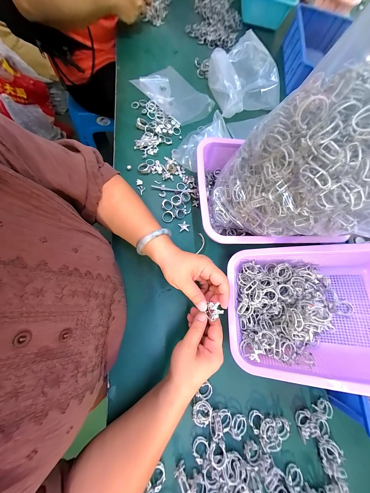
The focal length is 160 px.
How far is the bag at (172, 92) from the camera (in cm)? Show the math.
Edges: (130, 81), (214, 104)
True size ≈ 24.0 cm
Apparent size = √((214 - 130)² + (104 - 81)²) = 87 px
Depth = focal length × true size / apparent size = 160 × 24.0 / 87 = 44.1 cm
